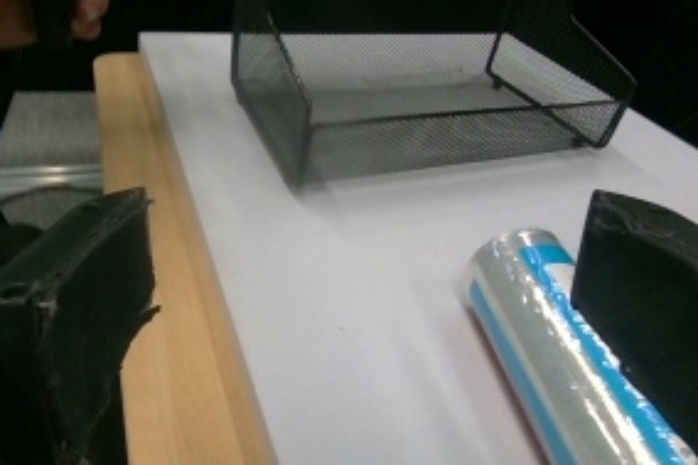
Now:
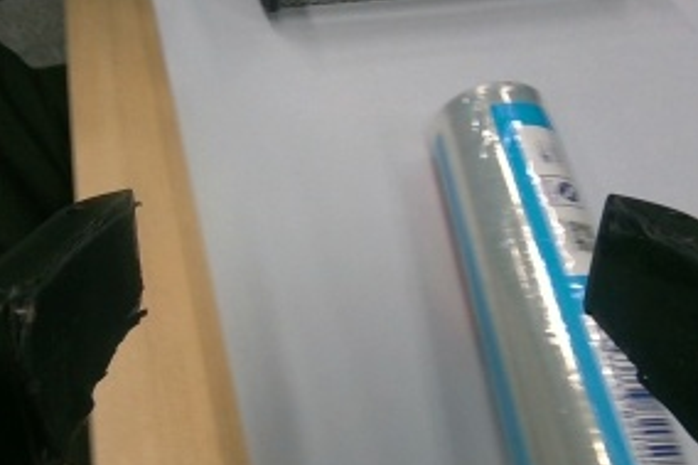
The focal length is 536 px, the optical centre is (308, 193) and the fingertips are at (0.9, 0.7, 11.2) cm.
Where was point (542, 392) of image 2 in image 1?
out of view
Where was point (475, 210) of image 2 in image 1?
[525, 347]
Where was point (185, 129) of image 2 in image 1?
[229, 292]
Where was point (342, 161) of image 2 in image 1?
[382, 316]
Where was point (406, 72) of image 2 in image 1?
[424, 234]
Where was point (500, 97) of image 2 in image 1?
[523, 242]
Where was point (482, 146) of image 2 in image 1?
[519, 285]
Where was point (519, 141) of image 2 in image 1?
[553, 278]
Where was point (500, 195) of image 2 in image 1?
[545, 330]
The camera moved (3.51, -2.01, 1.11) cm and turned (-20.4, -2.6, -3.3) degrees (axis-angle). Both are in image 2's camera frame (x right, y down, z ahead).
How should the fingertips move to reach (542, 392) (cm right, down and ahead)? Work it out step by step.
Same point in image 1: out of view, so can't triangulate
Estimated depth ≈ 19.6 cm
Right of the camera = (x - centre x) * depth / focal length = (542 - 308) * 19.6 / 536 = 8.6 cm
Down from the camera = (y - centre y) * depth / focal length = (392 - 193) * 19.6 / 536 = 7.3 cm
Offset = (right, down, depth) - fingertips = (8.6, 7.3, 19.6) - (0.9, 0.7, 11.2) = (7.7, 6.6, 8.4) cm
Is that point where the fingertips would close? no
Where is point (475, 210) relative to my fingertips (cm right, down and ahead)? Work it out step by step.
Same point in image 1: (525, 347)
Lens distortion: small
Without the rotation = (525, 347) rotated by (20.4, 2.6, 3.3) degrees = (541, 166)
Shift in x = 541 - 475 = 66 px
Pixels from centre = 541 - 308 = 233 px
Depth = (focal length * move right - pixels from centre * move ahead) / shift = (536 * 3.51 - 233 * 1.11) / 66 = (1881.36 - 258.63) / 66 = 1622.73 / 66 = 24.6 cm
Right of the camera = (x - centre x) * depth / focal length = (475 - 308) * 24.6 / 536 = 7.7 cm
Down from the camera = (y - centre y) * depth / focal length = (210 - 193) * 24.6 / 536 = 0.8 cm
Offset = (right, down, depth) - fingertips = (7.7, 0.8, 24.6) - (0.9, 0.7, 11.2) = (6.8, 0.1, 13.4) cm
Is that point where the fingertips would close? no
